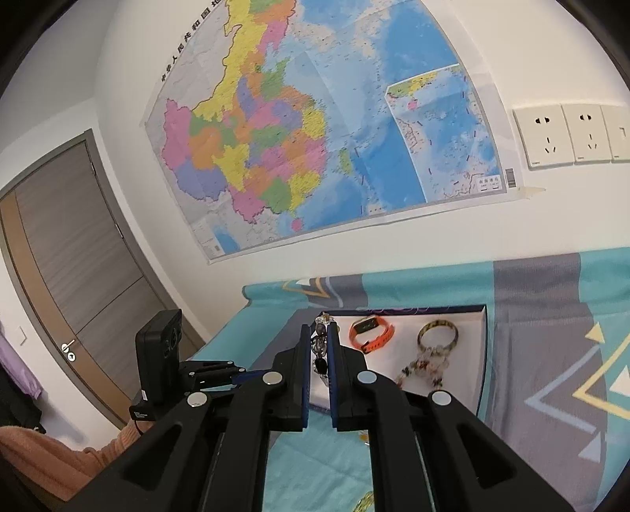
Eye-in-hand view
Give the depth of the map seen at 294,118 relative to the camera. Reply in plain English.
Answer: In this image, the depth of the map seen at 294,118 is roughly 14.4 inches.
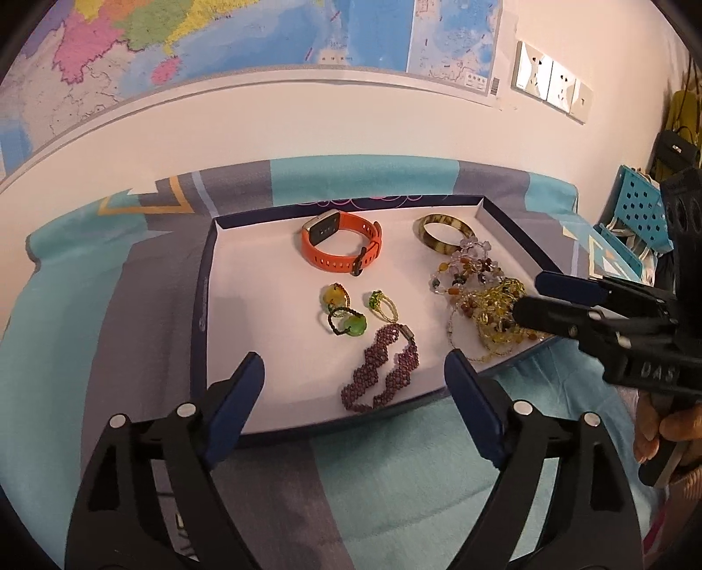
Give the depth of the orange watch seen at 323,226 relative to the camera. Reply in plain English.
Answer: In this image, the depth of the orange watch seen at 323,226 is roughly 9.1 inches.
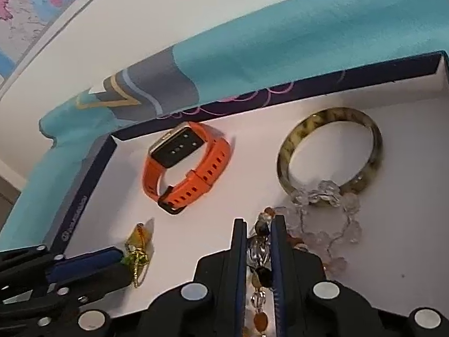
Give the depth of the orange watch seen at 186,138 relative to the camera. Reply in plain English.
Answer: In this image, the depth of the orange watch seen at 186,138 is roughly 9.7 inches.
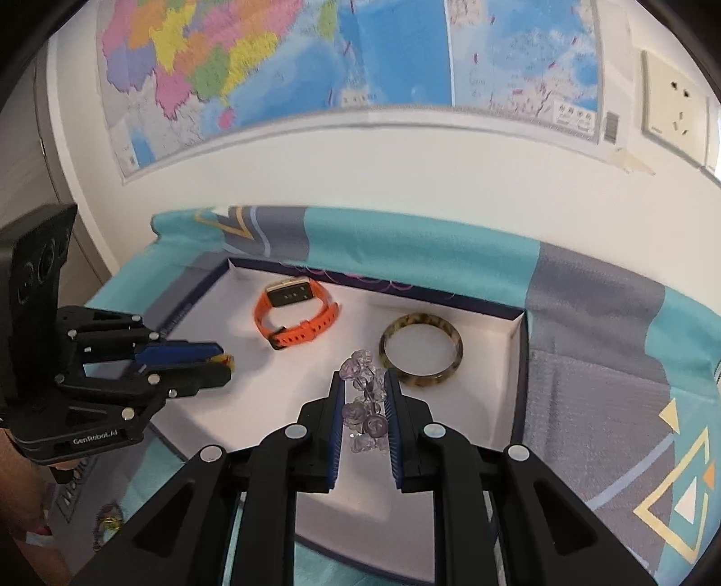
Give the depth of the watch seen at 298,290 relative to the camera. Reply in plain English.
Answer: In this image, the depth of the watch seen at 298,290 is roughly 9.5 inches.
